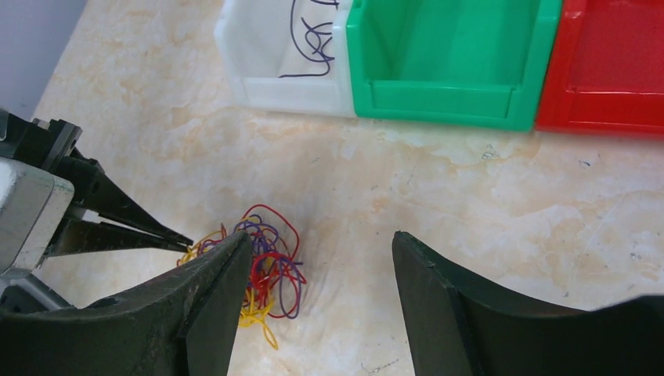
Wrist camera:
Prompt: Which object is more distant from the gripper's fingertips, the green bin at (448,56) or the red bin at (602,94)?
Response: the green bin

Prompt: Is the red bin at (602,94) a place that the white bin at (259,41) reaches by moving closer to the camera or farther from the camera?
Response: closer

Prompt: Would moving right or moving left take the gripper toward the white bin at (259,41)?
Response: left

